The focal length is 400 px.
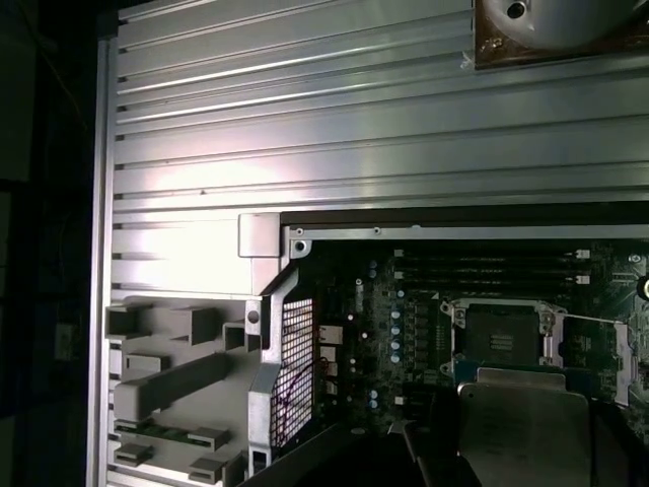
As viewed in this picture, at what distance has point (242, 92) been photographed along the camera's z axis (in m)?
0.44

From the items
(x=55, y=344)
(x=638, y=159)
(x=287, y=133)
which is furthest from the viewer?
(x=55, y=344)

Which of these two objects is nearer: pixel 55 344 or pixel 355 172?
pixel 355 172

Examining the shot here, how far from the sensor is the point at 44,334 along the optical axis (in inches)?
59.03

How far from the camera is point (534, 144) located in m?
0.33

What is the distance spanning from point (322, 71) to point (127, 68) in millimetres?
271

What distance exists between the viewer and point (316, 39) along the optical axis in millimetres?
408

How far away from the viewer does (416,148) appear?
36.7cm

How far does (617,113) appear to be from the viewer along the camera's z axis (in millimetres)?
312

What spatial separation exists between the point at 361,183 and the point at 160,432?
1.129ft

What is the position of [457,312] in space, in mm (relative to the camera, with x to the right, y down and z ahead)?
(111, 51, 329)

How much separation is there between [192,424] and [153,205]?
0.836ft

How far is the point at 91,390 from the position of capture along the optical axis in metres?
0.50

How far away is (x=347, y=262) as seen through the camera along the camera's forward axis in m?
0.36

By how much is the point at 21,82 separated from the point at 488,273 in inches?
71.52

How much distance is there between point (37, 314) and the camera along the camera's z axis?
1.52m

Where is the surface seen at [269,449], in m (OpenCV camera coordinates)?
(-0.033, 0.121, 0.244)

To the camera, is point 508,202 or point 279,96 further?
point 279,96

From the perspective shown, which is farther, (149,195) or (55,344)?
(55,344)

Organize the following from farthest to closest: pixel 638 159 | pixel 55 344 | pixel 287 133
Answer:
pixel 55 344 → pixel 287 133 → pixel 638 159

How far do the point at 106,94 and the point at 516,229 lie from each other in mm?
523

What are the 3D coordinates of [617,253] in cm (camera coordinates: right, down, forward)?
(22.2, 0.1, 29.9)

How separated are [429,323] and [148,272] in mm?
330
